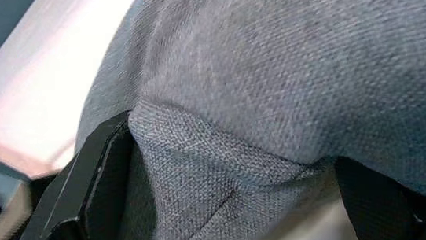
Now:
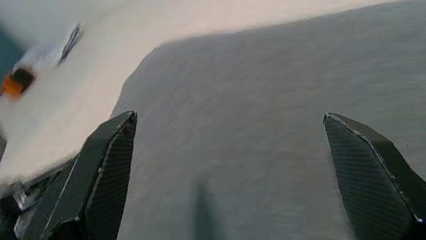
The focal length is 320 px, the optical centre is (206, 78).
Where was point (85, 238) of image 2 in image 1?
on the gripper
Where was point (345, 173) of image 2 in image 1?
on the gripper
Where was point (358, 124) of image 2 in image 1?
on the gripper
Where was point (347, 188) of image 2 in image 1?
on the gripper
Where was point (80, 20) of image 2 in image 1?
out of view
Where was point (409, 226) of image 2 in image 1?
on the gripper
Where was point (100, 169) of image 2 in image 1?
on the gripper
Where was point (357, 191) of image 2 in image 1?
on the gripper
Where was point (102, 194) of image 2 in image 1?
on the gripper
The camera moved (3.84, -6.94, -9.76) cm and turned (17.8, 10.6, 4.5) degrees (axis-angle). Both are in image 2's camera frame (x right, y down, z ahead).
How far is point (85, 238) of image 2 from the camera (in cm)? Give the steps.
Match in image 1: it moves with the camera, so can't triangulate
Estimated depth ≈ 6.7 cm
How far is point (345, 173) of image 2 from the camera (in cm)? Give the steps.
Match in image 1: it moves with the camera, so can't triangulate
Estimated depth ≈ 9.6 cm
